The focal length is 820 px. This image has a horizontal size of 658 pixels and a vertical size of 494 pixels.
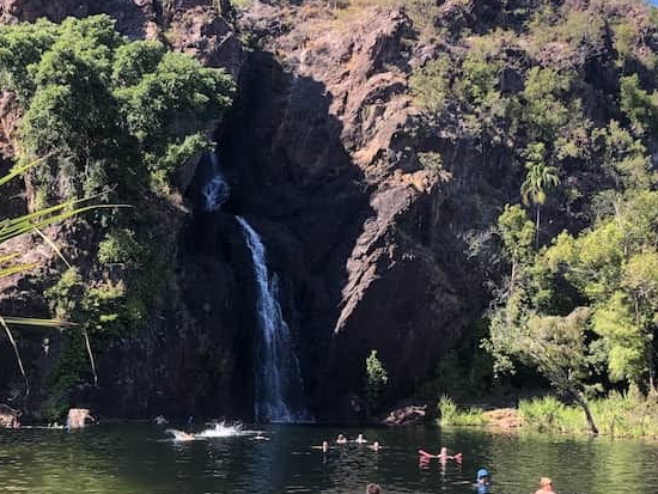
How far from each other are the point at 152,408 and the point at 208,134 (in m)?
17.9

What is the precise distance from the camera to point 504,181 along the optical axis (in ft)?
200

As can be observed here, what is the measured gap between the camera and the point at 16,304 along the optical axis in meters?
42.3

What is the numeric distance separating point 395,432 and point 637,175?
3249 centimetres

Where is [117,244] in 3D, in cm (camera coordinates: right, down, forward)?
(-1158, -12, 4475)

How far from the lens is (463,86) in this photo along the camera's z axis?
209 feet

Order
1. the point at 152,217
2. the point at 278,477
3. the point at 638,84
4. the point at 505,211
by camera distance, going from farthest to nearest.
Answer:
1. the point at 638,84
2. the point at 505,211
3. the point at 152,217
4. the point at 278,477

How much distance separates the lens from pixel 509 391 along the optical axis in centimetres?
5161

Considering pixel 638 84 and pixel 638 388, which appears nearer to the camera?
pixel 638 388

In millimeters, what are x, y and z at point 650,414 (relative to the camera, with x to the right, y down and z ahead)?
(16876, 8822, 43019)

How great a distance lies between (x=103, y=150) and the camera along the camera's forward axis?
45727 mm

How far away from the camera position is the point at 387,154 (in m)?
54.3

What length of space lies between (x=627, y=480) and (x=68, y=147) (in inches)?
1313

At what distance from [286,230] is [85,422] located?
18847 mm

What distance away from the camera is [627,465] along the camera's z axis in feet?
91.3

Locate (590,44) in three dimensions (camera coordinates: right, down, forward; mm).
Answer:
(22302, -17187, 71884)

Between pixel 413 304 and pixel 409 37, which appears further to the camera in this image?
pixel 409 37

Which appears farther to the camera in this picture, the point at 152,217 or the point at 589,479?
the point at 152,217

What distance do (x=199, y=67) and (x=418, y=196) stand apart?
15631 millimetres

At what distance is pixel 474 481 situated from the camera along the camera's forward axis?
23153mm

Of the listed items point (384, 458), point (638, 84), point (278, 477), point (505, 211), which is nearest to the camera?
point (278, 477)

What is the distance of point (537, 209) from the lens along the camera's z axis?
5938cm

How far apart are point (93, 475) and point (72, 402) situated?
68.1 ft
